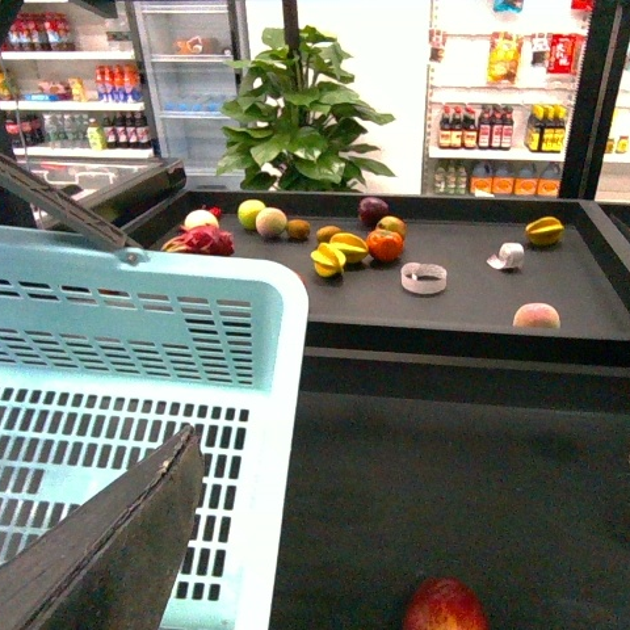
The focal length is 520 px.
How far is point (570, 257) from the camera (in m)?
1.297
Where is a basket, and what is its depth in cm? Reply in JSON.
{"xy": [112, 289], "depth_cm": 38.7}
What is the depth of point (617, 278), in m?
1.144
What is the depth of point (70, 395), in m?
0.496
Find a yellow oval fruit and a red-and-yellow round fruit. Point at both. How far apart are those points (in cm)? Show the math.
Yellow oval fruit: pixel (349, 244), depth: about 123.9 cm
Red-and-yellow round fruit: pixel (442, 607), depth: about 46.9 cm
Difference in the image plane: about 45.1 cm
Depth difference = 123.9 - 46.9 = 77.0 cm
Total distance = sqrt(difference in the image plane^2 + depth difference^2) = sqrt(45.1^2 + 77.0^2) = 89.2 cm
